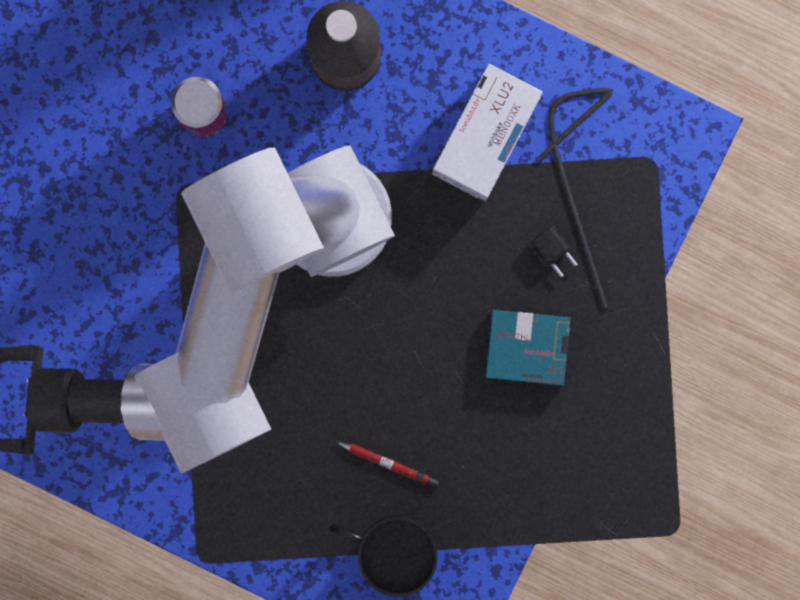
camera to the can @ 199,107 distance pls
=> It's about 3.76 m away.
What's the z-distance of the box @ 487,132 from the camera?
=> Its depth is about 3.81 m.
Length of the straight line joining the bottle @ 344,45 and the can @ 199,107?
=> Around 0.20 m.
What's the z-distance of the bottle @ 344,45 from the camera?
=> It's 3.64 m away.
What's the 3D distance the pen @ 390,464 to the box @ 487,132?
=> approx 0.37 m
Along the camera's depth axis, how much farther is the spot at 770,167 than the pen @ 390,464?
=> by 0.82 m
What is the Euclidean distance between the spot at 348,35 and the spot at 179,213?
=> My estimate is 0.39 m.
